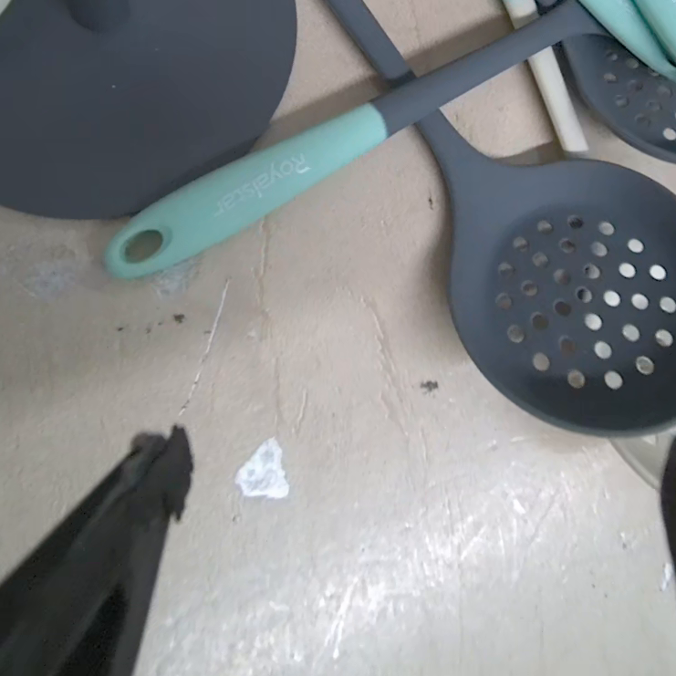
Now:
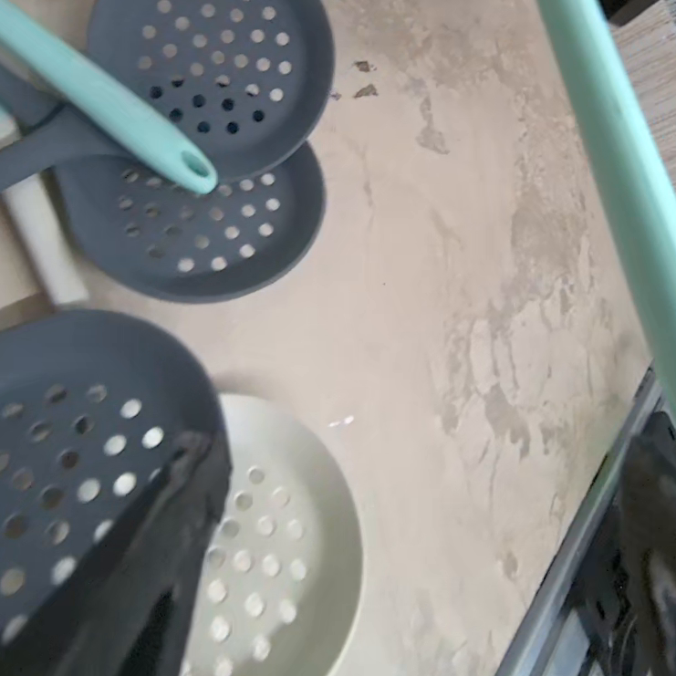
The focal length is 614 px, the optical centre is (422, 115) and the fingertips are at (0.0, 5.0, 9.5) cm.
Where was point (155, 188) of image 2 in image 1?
[632, 67]
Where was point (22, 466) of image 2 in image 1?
[559, 268]
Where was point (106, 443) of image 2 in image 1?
[620, 267]
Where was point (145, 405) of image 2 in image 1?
[646, 246]
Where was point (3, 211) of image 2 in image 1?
[529, 73]
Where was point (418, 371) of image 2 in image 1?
out of view
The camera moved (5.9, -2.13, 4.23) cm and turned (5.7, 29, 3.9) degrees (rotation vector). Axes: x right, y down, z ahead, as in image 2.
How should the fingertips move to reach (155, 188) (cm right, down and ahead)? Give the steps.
Match in image 1: (632, 67)
Lens distortion: small
With the camera's turn undone = (632, 67) rotated by (-5.7, -29, -3.9) degrees = (311, 127)
Disparity in x = 311 - 155 = 156 px
Pixels from centre = 311 - 422 = -111 px
Depth = (focal length · move right - pixels from centre · move ahead) / disparity = (614 · 5.9 - (-111) · 4.23) / 156 = (3622.6 - (-469.53)) / 156 = 4092.13 / 156 = 26.2 cm
Right of the camera ≈ -11.3 cm
Down from the camera ≈ 2.9 cm
Offset = (right, down, depth) - fingertips = (-11.3, 2.9, 26.2) - (0.0, 5.0, 9.5) = (-11.3, -2.1, 16.7) cm
Between the fingers? no
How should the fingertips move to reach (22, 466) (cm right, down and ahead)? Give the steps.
Match in image 1: (559, 268)
Lens distortion: small
With the camera's turn undone = (559, 268) rotated by (-5.7, -29, -3.9) degrees = (253, 339)
Disparity in x = 253 - 22 = 231 px
Pixels from centre = 253 - 422 = -169 px
Depth = (focal length · move right - pixels from centre · move ahead) / disparity = (614 · 5.9 - (-169) · 4.23) / 231 = (3622.6 - (-714.87)) / 231 = 4337.47 / 231 = 18.8 cm
Right of the camera ≈ -12.2 cm
Down from the camera ≈ 10.1 cm
Offset = (right, down, depth) - fingertips = (-12.2, 10.1, 18.8) - (0.0, 5.0, 9.5) = (-12.2, 5.1, 9.3) cm
Between the fingers? no
